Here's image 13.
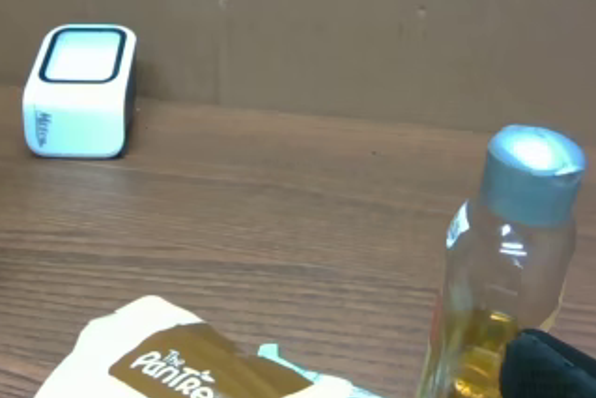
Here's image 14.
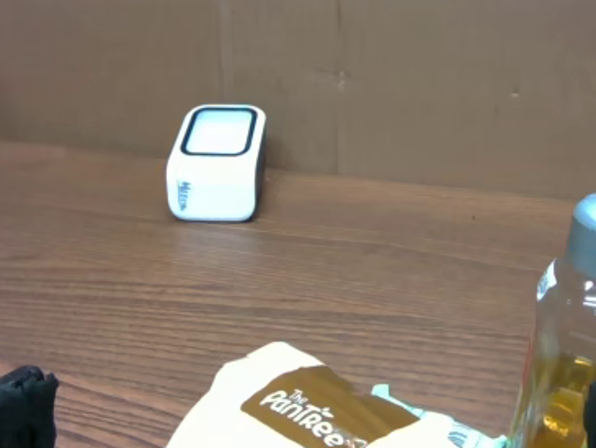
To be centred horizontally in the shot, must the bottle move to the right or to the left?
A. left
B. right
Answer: A. left
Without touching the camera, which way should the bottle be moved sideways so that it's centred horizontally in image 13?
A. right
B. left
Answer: B. left
